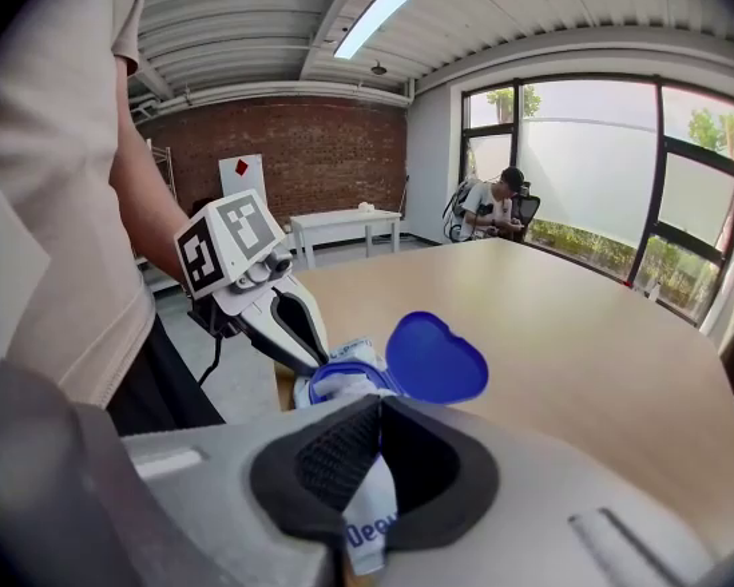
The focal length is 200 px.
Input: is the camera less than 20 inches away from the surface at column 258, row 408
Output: No
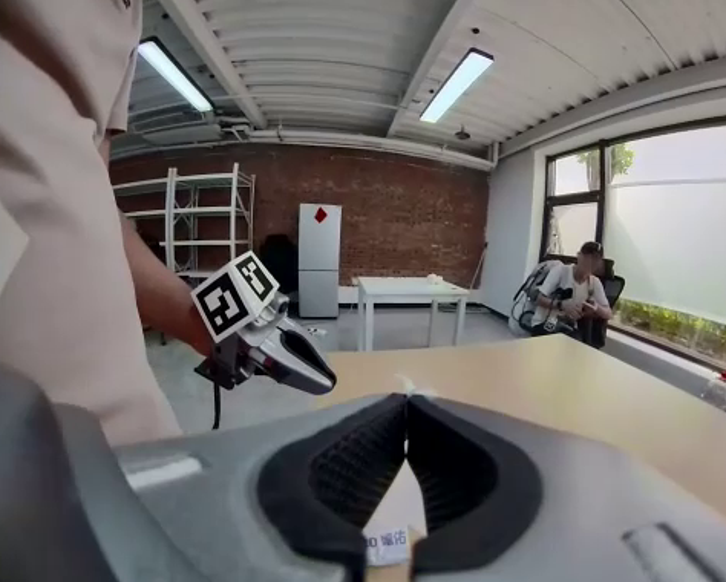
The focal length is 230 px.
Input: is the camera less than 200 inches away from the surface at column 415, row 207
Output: Yes
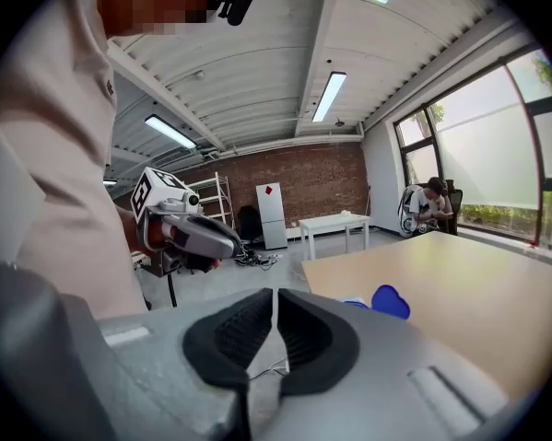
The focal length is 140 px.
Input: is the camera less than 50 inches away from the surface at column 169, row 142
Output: No
